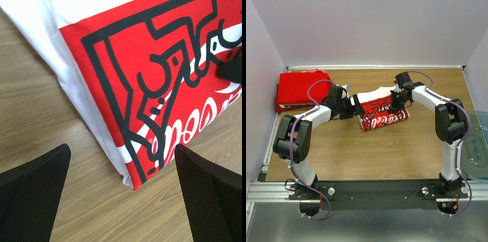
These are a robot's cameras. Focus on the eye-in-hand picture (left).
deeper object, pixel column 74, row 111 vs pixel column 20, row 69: pixel column 74, row 111
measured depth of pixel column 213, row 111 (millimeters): 240
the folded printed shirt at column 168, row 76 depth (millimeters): 192
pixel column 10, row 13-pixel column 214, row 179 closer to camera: pixel column 214, row 179
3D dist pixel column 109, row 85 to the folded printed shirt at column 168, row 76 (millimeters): 67
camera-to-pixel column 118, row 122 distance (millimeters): 170
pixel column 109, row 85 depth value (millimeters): 159
